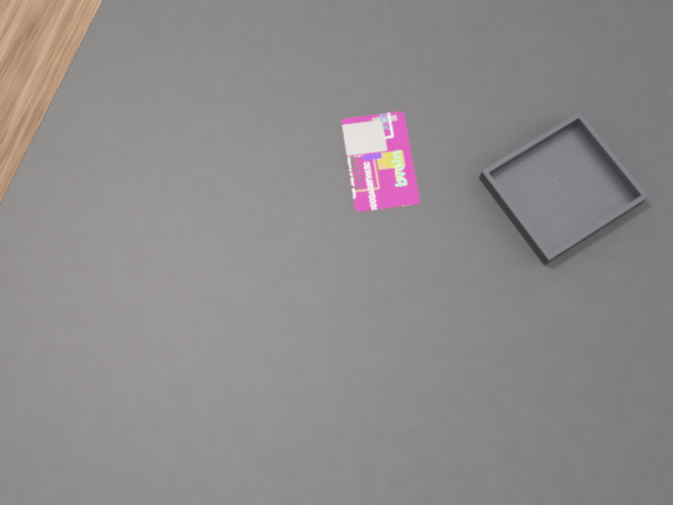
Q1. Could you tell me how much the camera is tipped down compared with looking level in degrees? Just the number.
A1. 72

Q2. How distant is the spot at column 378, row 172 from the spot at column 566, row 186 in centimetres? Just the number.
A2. 15.6

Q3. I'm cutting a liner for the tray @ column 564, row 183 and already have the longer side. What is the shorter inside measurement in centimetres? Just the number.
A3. 8.3

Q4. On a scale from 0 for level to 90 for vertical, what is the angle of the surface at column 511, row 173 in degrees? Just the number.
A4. 0

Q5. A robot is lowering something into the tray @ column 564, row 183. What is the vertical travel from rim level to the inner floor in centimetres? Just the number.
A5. 1.1

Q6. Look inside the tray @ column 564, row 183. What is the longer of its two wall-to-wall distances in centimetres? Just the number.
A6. 9.3

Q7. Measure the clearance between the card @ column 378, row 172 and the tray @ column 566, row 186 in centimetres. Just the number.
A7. 5.2

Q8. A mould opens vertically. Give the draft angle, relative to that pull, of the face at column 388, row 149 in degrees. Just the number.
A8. 90

